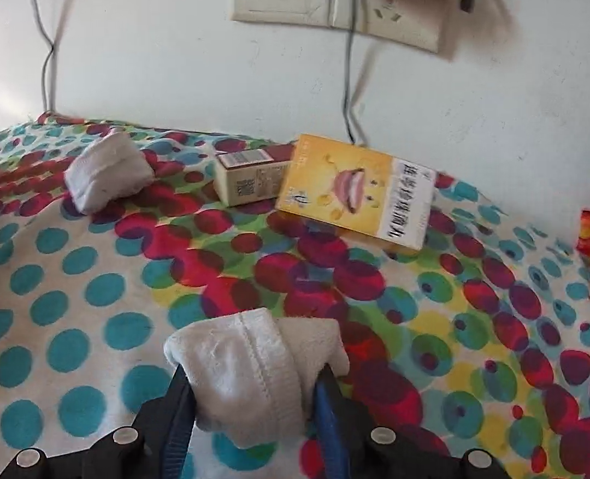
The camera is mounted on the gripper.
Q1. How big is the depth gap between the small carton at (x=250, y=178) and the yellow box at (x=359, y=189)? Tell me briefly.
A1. by 3.1 centimeters

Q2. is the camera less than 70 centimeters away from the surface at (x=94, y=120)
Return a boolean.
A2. true

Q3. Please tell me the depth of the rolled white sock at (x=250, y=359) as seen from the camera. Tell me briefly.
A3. Estimated at 10.2 centimeters.

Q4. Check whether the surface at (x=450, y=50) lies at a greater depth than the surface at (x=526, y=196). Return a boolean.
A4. false

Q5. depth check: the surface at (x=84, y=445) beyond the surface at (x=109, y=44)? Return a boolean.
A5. false

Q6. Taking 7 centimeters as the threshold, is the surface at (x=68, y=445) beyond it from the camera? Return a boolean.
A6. true

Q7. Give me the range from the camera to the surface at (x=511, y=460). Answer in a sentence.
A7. The depth is 11.4 centimeters.

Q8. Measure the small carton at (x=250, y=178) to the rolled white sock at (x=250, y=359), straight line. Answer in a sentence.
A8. That's roughly 15.0 centimeters.

